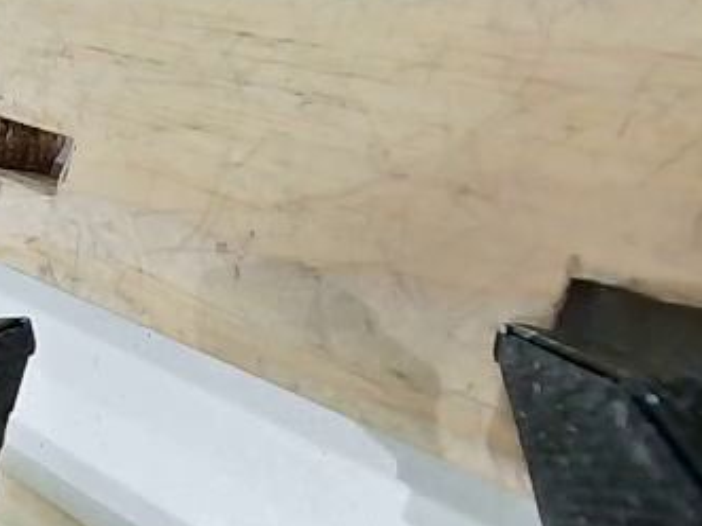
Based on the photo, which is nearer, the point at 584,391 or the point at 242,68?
the point at 584,391

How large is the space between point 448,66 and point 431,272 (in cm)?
3.4

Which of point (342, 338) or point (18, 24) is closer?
point (342, 338)

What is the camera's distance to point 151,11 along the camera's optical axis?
138 millimetres

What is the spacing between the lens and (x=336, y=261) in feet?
0.373

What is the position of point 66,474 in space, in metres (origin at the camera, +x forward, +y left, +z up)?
(0.161, 0.076, -0.056)

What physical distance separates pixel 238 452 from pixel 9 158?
93mm

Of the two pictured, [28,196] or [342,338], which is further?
[28,196]

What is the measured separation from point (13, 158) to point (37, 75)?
0.071 ft

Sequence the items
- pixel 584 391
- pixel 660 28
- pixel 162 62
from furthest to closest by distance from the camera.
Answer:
1. pixel 162 62
2. pixel 660 28
3. pixel 584 391

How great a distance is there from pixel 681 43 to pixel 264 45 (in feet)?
0.226

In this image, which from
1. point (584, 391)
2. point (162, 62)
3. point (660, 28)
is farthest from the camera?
point (162, 62)

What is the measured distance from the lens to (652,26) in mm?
100

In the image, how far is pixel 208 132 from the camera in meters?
0.127

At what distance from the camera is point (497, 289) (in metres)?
0.103

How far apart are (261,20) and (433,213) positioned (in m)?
0.052

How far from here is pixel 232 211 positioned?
4.84 inches

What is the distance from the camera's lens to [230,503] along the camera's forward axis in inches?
5.62

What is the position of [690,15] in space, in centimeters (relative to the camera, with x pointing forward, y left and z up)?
(9.8, -4.6, 3.4)

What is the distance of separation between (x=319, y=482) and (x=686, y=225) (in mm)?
85

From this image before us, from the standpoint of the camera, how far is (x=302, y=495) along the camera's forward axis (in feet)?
0.450

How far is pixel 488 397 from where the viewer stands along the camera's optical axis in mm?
101

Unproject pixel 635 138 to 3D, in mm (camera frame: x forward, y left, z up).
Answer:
(98, -40, 17)
